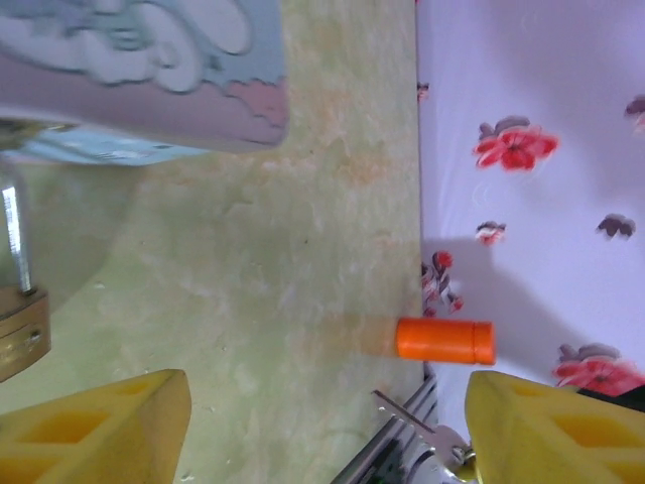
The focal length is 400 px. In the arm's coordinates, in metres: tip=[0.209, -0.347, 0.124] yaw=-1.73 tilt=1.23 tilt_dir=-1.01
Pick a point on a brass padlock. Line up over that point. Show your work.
Brass padlock: at (25, 337)
Going straight down, the gripper lands at: (59, 341)
Gap right in the image ≈ -0.020 m
Gap up in the image ≈ 0.004 m
Image right, in the arm's axes = (cos(yaw), sin(yaw)) = (cos(-1.73), sin(-1.73)) = (-0.159, -0.987)
Image up, in the arm's axes = (-sin(yaw), cos(yaw)) = (0.987, -0.159)
Move = gap right × image right + gap up × image up = -0.020 × (-0.159, -0.987) + 0.004 × (0.987, -0.159) = (0.007, 0.019) m
Goal = tip + move = (0.209, -0.347) + (0.007, 0.019) = (0.216, -0.328) m
Distance to move = √(0.007² + 0.019²) = 0.02025 m
Lined up before moving (within 0.02 m)? 0.02025 ≥ 0.02, so no
